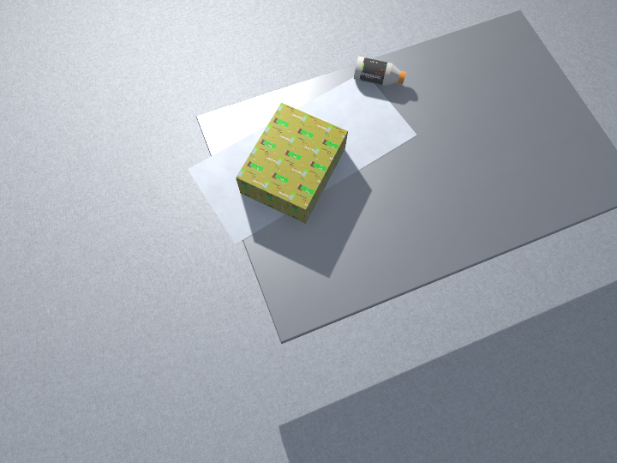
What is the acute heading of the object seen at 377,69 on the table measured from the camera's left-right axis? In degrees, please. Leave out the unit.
14
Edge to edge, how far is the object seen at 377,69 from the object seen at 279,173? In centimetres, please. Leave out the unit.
18
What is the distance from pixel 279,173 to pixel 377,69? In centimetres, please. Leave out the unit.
38
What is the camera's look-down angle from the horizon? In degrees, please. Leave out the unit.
70
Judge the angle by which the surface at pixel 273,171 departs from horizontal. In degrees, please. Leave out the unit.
0
